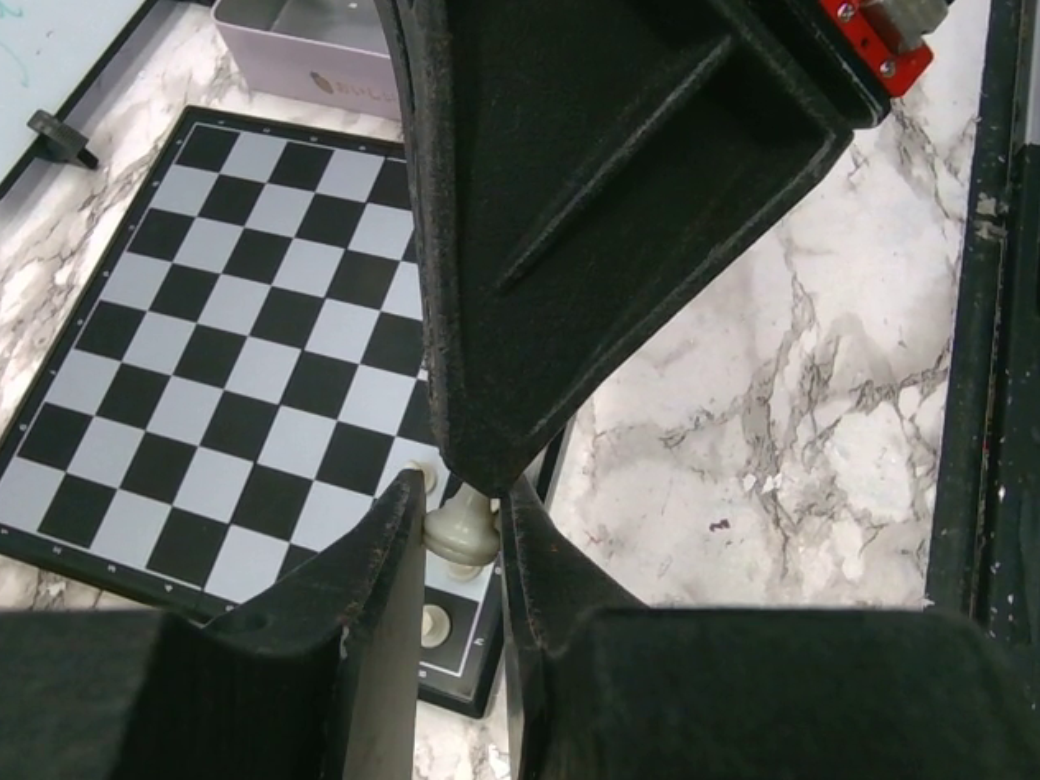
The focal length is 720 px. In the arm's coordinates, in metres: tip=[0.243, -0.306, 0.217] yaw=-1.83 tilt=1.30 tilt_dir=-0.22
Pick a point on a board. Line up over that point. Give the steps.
Board: pixel (224, 389)
Spot straight below the gripper: (463, 486)
Offset right in the picture ≈ -0.154 m
Offset up in the picture ≈ 0.111 m
Picture right, in the arm's axes = (cos(yaw), sin(yaw)) = (cos(-1.83), sin(-1.83)) = (-0.256, -0.967)
Picture up, in the arm's axes = (-sin(yaw), cos(yaw)) = (0.967, -0.256)
Move = offset right × picture right + offset up × picture up = -0.154 × (-0.256, -0.967) + 0.111 × (0.967, -0.256) = (0.147, 0.121) m
Target = tip + move = (0.243, -0.306) + (0.147, 0.121) = (0.390, -0.185) m
Length of the move = √(0.147² + 0.121²) = 0.190 m
Lined up before moving (within 0.02 m)? 0.190 ≥ 0.02, so no
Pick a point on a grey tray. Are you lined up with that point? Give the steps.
Grey tray: pixel (298, 53)
Spot straight below the gripper: (463, 486)
Offset right in the picture ≈ -0.126 m
Offset up in the picture ≈ 0.314 m
Picture right, in the arm's axes = (cos(yaw), sin(yaw)) = (cos(-1.83), sin(-1.83)) = (-0.256, -0.967)
Picture up, in the arm's axes = (-sin(yaw), cos(yaw)) = (0.967, -0.256)
Move = offset right × picture right + offset up × picture up = -0.126 × (-0.256, -0.967) + 0.314 × (0.967, -0.256) = (0.336, 0.041) m
Target = tip + move = (0.243, -0.306) + (0.336, 0.041) = (0.579, -0.265) m
Length of the move = √(0.336² + 0.041²) = 0.338 m
Lined up (within 0.02 m)? 0.338 ≥ 0.02, so no
